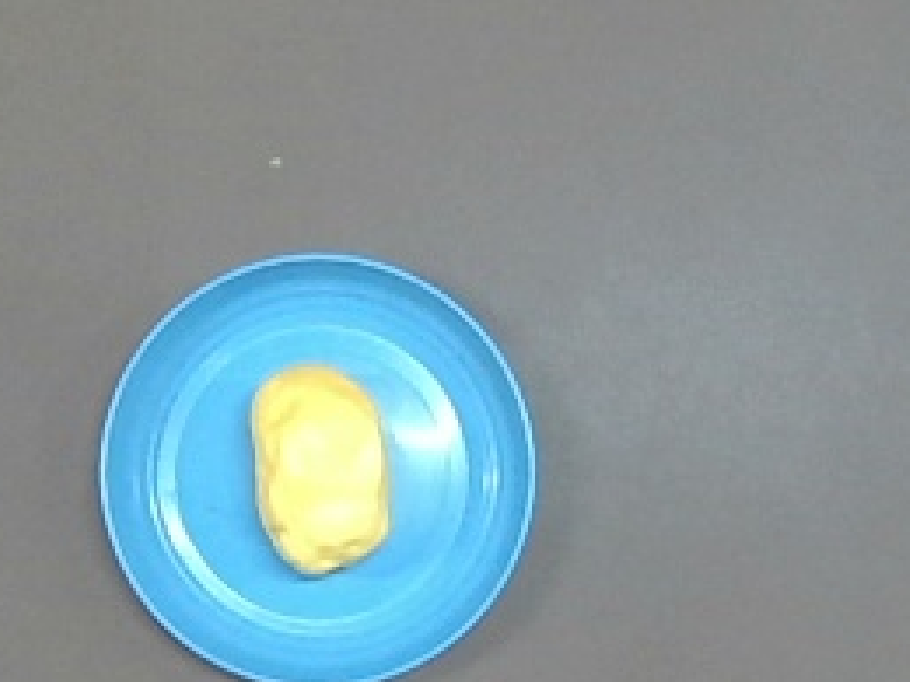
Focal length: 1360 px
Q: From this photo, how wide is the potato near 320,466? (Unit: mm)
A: 58 mm
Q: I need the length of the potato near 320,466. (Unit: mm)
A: 93 mm
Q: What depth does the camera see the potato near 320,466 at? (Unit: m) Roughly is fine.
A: 0.59 m
